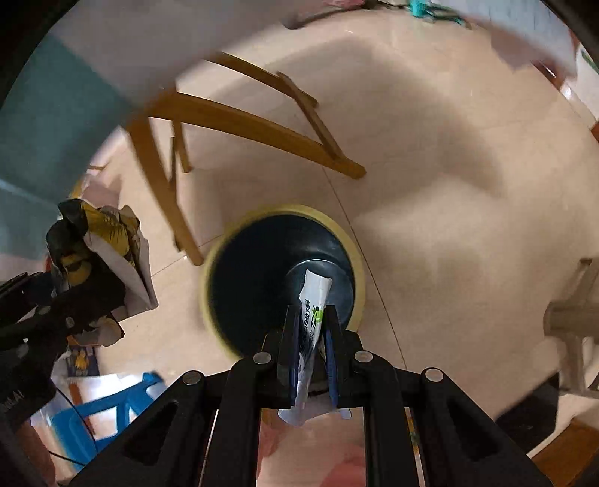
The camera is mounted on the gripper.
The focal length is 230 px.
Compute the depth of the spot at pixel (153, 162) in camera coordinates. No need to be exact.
26 centimeters

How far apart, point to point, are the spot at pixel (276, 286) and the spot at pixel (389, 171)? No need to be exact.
41 centimeters

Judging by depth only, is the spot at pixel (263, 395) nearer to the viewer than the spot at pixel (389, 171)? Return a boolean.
true

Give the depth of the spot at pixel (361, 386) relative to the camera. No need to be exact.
7 centimeters

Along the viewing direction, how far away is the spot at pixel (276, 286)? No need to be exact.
54 centimeters

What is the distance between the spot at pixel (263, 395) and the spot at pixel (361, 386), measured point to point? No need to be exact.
3 centimeters

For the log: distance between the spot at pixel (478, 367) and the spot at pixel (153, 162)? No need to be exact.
78 centimeters

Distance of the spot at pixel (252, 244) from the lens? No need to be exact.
39 centimeters

